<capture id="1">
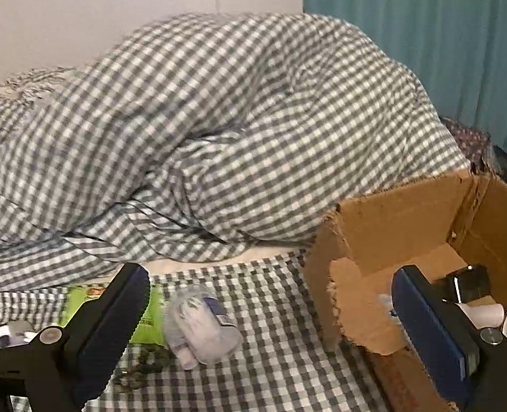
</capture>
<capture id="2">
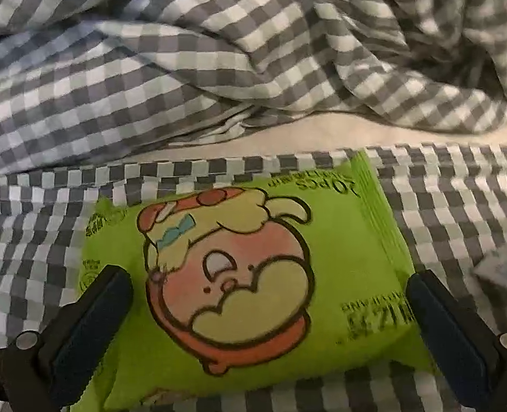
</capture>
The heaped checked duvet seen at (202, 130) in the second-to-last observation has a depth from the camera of four hundred twenty-four millimetres.
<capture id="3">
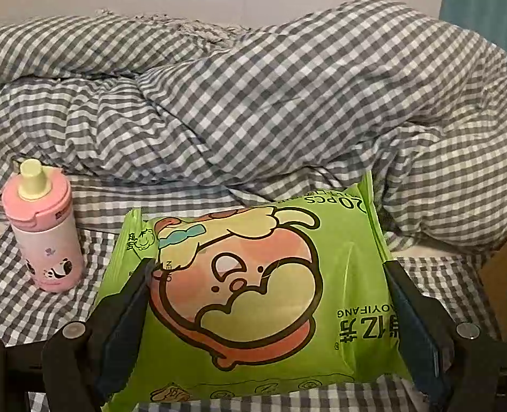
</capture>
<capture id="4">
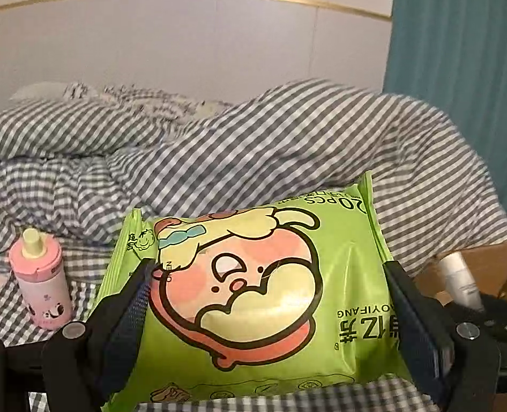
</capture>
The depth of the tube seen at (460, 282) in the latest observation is two hundred twelve millimetres.
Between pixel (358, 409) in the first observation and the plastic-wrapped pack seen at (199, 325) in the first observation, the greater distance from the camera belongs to the plastic-wrapped pack seen at (199, 325) in the first observation.
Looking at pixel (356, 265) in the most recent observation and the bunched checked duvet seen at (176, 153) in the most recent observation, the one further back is the bunched checked duvet seen at (176, 153) in the most recent observation.
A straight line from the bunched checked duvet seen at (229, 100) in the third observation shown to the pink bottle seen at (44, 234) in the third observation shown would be two hundred forty-nine millimetres long.
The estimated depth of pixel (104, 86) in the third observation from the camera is four hundred eighteen millimetres.
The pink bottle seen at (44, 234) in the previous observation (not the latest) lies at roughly two hundred ninety-nine millimetres from the camera.
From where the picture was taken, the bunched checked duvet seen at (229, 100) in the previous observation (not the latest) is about three hundred forty-seven millimetres away.
